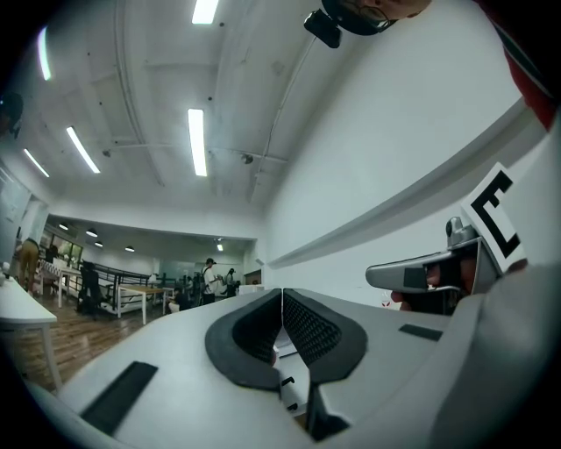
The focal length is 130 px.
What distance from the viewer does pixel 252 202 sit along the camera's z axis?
3.395 metres

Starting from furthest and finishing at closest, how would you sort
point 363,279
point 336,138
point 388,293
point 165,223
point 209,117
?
point 165,223 > point 209,117 > point 336,138 > point 363,279 > point 388,293

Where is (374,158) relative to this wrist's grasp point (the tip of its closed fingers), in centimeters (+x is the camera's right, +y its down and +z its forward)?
(61.6, -49.7, 62.0)

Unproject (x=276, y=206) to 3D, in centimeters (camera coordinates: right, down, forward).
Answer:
(-10.1, -34.8, 258.8)

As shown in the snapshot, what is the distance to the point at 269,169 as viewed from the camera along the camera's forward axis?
241.8 cm

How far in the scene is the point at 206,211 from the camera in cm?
295.9

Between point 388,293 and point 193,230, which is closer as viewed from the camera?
point 388,293

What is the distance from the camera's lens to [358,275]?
0.956 meters

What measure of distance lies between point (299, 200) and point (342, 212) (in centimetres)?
79.1

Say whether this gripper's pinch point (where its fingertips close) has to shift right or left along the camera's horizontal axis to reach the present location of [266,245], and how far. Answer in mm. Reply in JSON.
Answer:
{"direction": "left", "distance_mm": 345}

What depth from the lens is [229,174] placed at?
2586mm

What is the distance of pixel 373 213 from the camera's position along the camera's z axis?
0.819 m

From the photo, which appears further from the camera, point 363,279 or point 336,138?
point 336,138

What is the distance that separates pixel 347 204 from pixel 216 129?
6.858 ft

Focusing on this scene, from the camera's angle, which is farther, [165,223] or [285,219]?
[165,223]

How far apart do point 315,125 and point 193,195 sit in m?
3.126

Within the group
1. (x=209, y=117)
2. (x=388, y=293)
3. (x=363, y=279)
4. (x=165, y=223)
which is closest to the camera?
(x=388, y=293)

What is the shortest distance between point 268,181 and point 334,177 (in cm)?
182.6

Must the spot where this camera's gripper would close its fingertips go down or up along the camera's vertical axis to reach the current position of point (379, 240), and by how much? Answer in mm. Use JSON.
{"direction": "down", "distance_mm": 66}

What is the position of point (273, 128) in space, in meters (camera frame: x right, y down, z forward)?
(-0.105, -1.301, 1.570)

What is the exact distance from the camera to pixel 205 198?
3062mm

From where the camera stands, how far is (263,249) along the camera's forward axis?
10.264 feet

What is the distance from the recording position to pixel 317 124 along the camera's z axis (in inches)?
54.67

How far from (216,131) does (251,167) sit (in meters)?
0.940

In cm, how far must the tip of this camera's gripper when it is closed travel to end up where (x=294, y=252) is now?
176.8

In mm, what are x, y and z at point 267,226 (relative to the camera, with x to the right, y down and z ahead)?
(-320, 59, 3038)

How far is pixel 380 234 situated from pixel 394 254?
6.86 inches
